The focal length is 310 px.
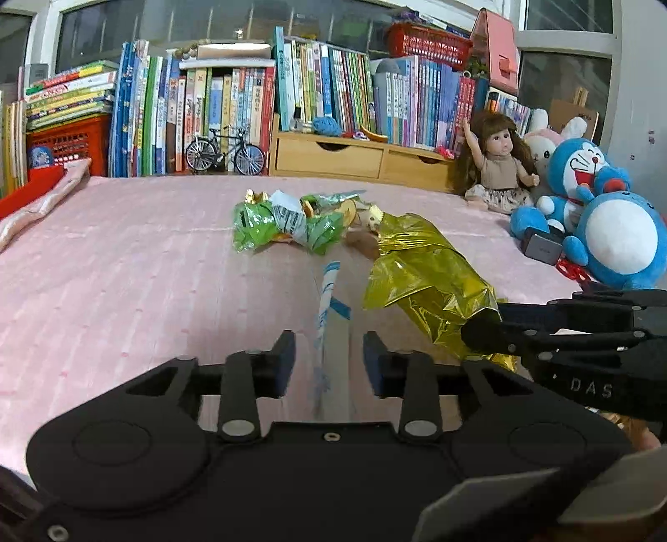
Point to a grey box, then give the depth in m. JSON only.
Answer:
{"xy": [542, 247], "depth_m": 0.430}

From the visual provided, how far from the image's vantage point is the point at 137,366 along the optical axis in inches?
6.79

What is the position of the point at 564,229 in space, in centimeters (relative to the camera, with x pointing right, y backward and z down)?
(47.4, -50.0, -6.9)

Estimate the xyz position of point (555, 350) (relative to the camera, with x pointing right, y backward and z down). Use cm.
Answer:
(10.7, -11.5, 4.2)

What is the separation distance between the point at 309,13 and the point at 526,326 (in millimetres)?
970

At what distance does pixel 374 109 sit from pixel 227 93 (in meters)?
0.346

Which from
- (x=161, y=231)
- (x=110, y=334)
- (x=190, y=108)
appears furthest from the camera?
(x=190, y=108)

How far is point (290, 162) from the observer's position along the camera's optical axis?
2.109 ft

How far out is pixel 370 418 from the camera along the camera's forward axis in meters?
0.173

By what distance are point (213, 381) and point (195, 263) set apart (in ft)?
0.754

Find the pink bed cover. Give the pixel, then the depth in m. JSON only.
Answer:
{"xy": [125, 271], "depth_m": 0.259}

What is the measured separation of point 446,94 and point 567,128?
0.332 meters

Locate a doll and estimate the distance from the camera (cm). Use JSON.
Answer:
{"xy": [496, 163], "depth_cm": 62.5}

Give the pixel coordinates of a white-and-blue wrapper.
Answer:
(325,299)

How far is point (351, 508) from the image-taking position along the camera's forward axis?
0.128ft

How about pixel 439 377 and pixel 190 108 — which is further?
pixel 190 108

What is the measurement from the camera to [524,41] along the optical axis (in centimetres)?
65.7

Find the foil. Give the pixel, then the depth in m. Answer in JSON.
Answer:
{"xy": [421, 271], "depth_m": 0.204}

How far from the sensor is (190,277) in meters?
0.271

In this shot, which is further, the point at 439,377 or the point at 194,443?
the point at 439,377

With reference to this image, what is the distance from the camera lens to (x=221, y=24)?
667 millimetres

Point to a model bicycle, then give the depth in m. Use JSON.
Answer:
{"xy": [225, 150], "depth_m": 0.617}

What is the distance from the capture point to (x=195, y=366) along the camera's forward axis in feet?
0.286
